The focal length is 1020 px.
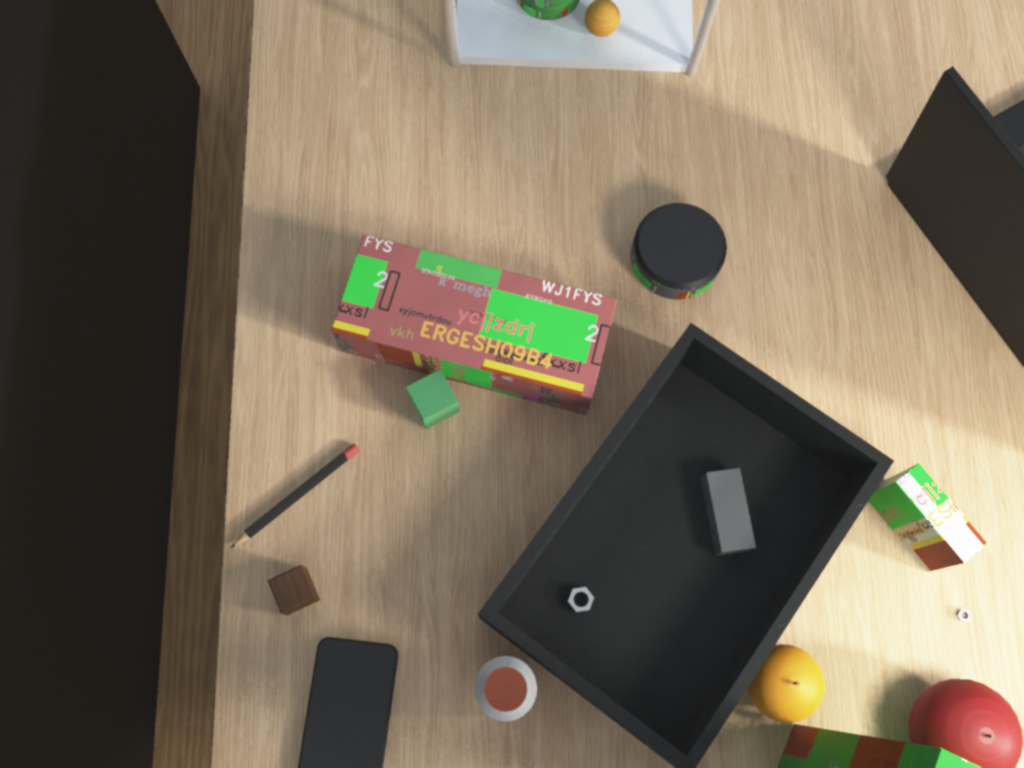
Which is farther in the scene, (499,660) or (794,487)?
(794,487)

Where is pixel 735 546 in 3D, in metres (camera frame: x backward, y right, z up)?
(-0.862, 0.188, -0.137)

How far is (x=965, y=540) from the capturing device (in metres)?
0.819

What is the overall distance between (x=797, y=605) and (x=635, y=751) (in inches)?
7.17

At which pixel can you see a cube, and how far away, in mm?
(433, 399), 888 mm

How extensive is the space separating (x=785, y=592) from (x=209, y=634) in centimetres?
95.6

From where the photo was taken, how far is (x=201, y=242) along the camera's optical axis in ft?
5.458

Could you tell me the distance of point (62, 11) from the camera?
118.4 centimetres

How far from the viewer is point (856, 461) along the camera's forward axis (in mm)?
861

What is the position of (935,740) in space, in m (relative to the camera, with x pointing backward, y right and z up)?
(-0.788, 0.326, -0.275)

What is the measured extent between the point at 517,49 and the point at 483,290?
0.912ft

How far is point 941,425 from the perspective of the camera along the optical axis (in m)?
0.922

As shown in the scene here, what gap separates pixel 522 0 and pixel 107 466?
2.520ft

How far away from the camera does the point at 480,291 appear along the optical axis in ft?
2.914

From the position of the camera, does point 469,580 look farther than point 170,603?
No

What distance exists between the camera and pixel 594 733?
0.847 m

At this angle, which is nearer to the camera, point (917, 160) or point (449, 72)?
point (917, 160)

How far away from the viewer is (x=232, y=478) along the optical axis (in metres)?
0.902

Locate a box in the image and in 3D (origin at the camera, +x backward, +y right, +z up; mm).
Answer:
(474,324), at (-880, -32, 51)
